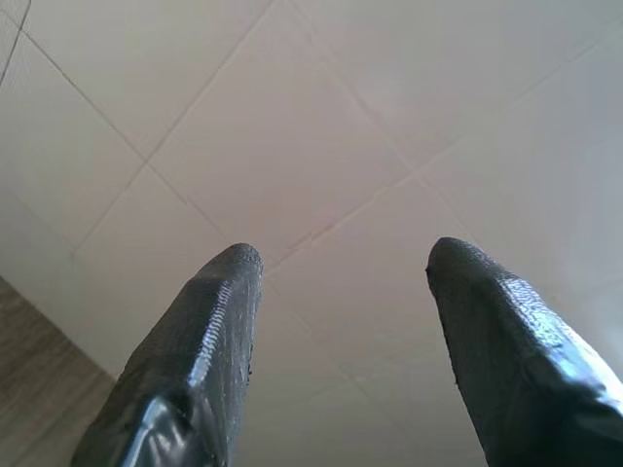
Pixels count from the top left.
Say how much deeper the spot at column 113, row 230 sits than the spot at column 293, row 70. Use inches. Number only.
7.3

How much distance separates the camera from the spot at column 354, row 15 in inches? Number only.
12.8

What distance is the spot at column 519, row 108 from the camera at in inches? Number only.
12.5

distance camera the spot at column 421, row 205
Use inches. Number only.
15.2

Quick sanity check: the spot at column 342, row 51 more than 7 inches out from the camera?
Yes.

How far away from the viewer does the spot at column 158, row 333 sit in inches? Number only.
2.5

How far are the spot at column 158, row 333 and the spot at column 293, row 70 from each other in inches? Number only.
13.5

